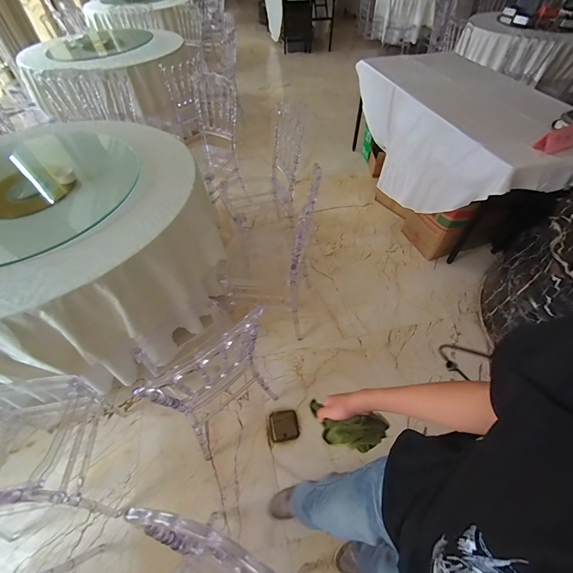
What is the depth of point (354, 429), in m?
0.587
